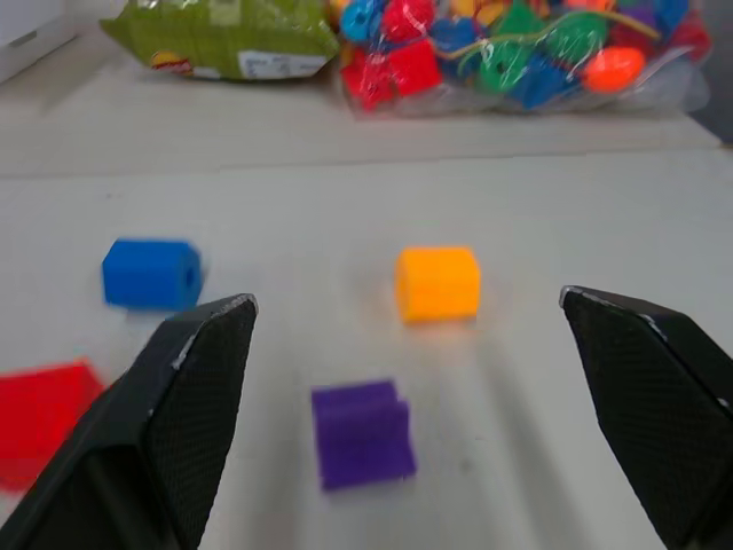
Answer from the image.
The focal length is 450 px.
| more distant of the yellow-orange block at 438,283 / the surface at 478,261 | the surface at 478,261 |
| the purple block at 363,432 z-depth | 143 mm |
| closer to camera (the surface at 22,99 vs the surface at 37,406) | the surface at 37,406 |
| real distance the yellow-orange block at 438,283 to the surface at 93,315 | 142 mm |
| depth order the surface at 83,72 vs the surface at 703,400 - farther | the surface at 83,72 |
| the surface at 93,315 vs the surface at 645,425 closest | the surface at 645,425 |
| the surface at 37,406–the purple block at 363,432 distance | 97 mm |
